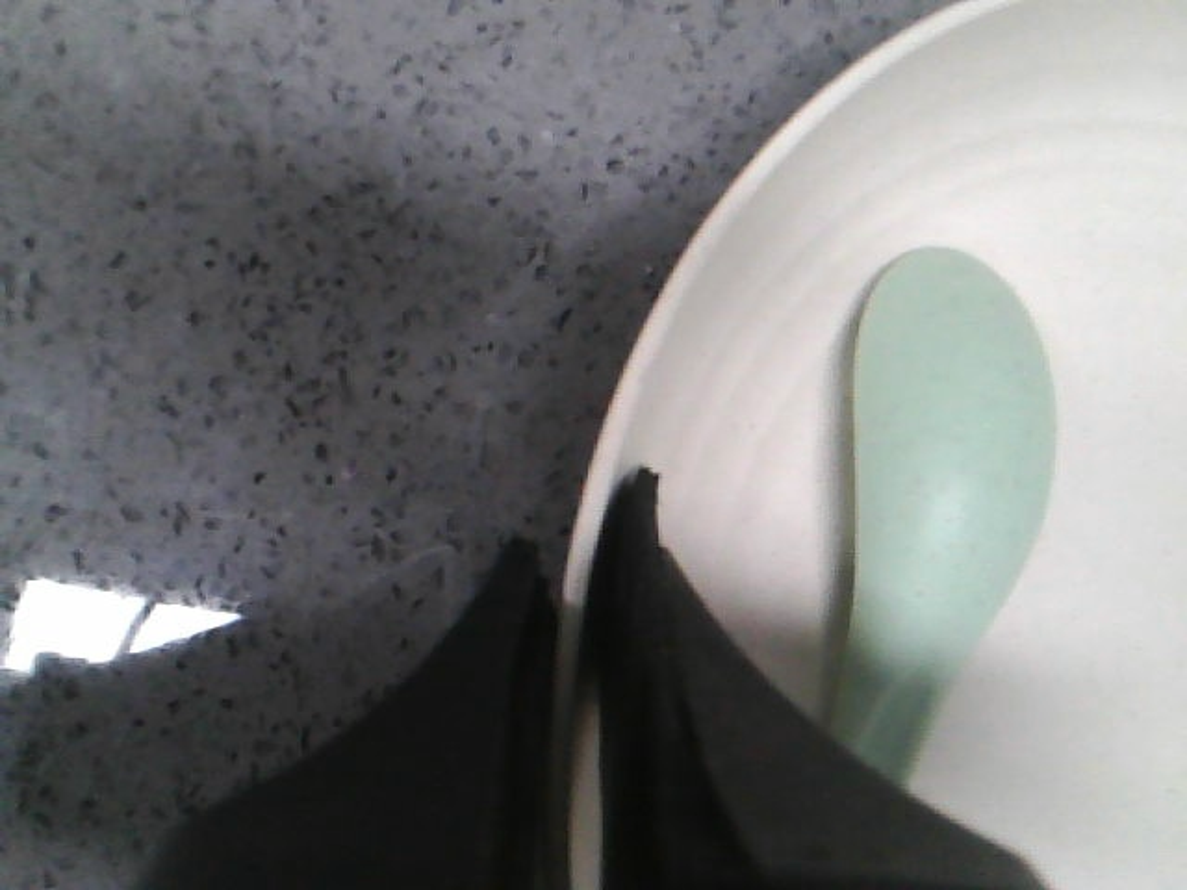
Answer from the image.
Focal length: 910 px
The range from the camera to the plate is 6 in.
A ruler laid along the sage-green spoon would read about 3 in.
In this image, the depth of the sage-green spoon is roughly 6 in.
